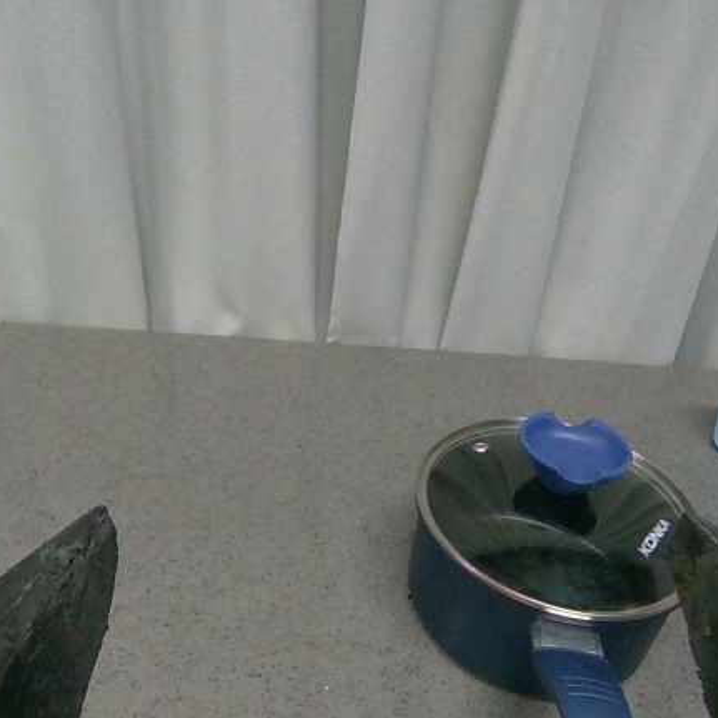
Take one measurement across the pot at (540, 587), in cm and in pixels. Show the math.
Actual span ≈ 14.3 cm
Opposite edges: (410, 591), (663, 622)
Apparent span = √((663 - 410)² + (622 - 591)²) = 255 px
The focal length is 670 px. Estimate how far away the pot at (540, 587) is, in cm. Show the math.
Depth = focal length · actual span / apparent span = 670 · 14.3 / 255 = 37.6 cm
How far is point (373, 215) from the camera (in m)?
0.636
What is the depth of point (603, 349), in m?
0.726
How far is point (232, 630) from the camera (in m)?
0.410
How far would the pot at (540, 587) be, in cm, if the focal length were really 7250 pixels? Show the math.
Depth = focal length · actual span / apparent span = 7250 · 14.3 / 255 = 406.6 cm
